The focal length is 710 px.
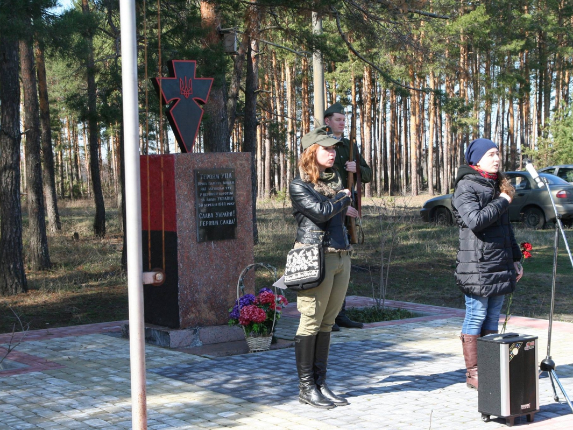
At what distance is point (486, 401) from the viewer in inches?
184

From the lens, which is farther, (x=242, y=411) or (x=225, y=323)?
(x=225, y=323)

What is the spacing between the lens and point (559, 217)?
197 inches

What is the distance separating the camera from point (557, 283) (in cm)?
1221

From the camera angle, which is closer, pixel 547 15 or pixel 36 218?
pixel 36 218

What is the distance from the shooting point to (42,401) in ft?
17.0

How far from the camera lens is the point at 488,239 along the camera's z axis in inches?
204

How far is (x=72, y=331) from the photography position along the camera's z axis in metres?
8.14

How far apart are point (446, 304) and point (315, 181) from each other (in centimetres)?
586

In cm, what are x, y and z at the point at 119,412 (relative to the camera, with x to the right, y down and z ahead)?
(-115, 136, 488)

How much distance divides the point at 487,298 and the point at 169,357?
307cm

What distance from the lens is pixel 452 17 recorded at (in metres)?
15.9

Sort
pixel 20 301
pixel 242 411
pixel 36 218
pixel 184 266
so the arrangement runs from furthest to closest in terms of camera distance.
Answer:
pixel 36 218 > pixel 20 301 > pixel 184 266 > pixel 242 411

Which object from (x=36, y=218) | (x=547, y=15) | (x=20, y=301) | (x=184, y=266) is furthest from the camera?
(x=547, y=15)

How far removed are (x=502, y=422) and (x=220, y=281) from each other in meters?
3.55

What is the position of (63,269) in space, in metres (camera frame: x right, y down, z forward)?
(-4.16, 1.02, 13.23)

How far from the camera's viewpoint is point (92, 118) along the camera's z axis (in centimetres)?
1224

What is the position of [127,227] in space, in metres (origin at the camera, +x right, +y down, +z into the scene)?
(-0.65, 0.05, 2.90)

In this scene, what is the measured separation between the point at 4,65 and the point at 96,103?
205 centimetres

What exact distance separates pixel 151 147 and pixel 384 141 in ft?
70.3

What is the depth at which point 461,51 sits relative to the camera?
3586 centimetres

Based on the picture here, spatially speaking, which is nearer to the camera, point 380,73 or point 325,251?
point 325,251

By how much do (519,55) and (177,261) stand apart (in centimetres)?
3863
